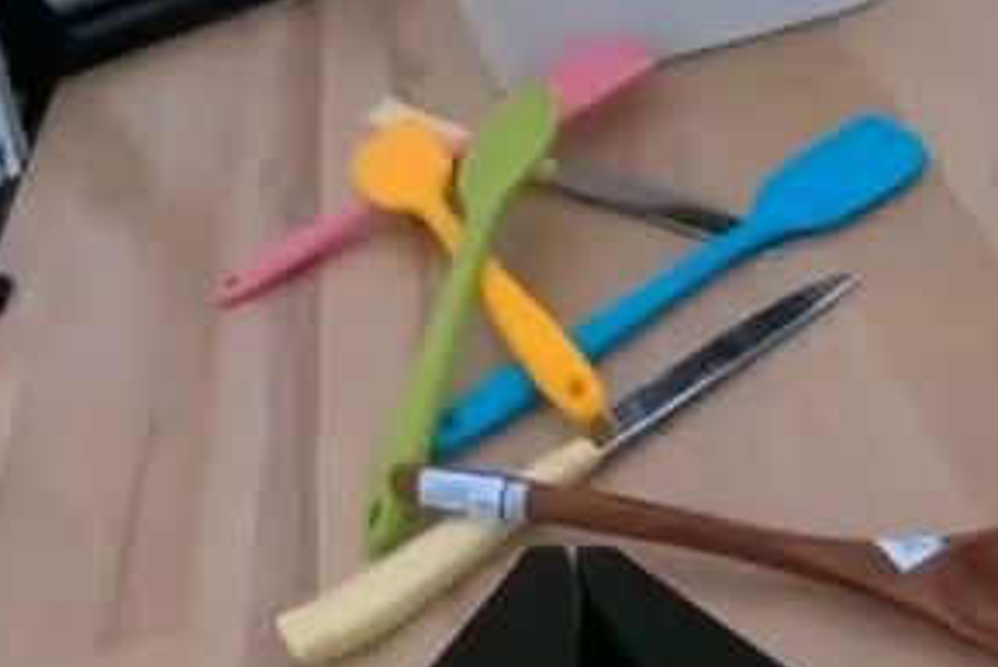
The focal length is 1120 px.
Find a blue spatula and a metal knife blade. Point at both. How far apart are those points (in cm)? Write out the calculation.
Blue spatula: at (861, 164), depth ≈ 40.1 cm
Metal knife blade: at (709, 364), depth ≈ 35.9 cm
Gap in the image plane ≈ 9.8 cm
Depth gap = 40.1 - 35.9 = 4.2 cm
Distance = √(gap in the image plane² + depth gap²) = √(9.8² + 4.2²) = 10.7 cm
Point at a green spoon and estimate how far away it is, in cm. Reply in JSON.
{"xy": [509, 146], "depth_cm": 42.0}
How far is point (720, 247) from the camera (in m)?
0.39
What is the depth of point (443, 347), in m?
0.38
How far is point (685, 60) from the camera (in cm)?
49.7
